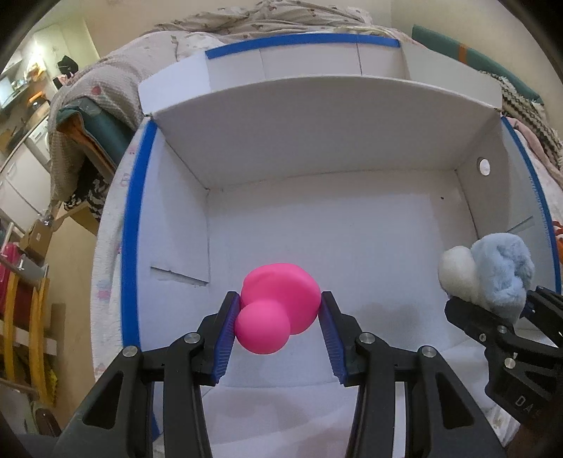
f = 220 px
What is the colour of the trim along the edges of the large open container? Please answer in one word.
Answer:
Blue
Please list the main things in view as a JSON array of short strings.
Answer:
["open white container with edge trim", "rounded glossy object", "fuzzy two-toned object", "black gripper fingers", "crumpled fabric"]
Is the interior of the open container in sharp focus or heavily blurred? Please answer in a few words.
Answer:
In fairly sharp focus
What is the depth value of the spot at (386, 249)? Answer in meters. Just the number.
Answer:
0.196
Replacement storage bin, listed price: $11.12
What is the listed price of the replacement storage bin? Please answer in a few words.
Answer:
$11.12
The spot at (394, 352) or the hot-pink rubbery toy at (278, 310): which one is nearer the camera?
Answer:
spot at (394, 352)
